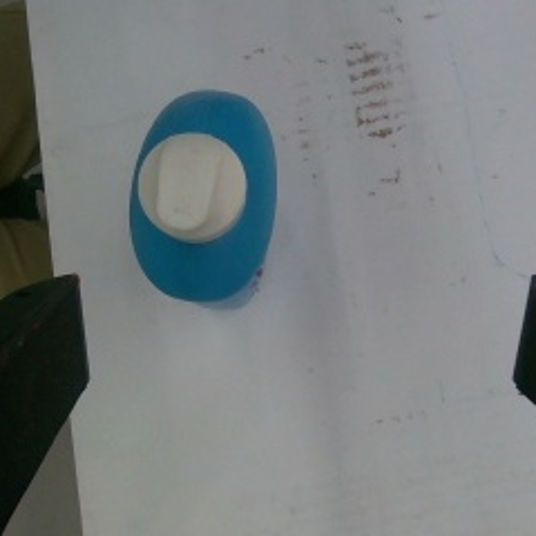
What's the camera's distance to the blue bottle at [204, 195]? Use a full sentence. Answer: The camera is separated from the blue bottle at [204, 195] by 13.7 cm.
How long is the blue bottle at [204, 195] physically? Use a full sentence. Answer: Along its longest axis, the blue bottle at [204, 195] measures 7.9 cm.
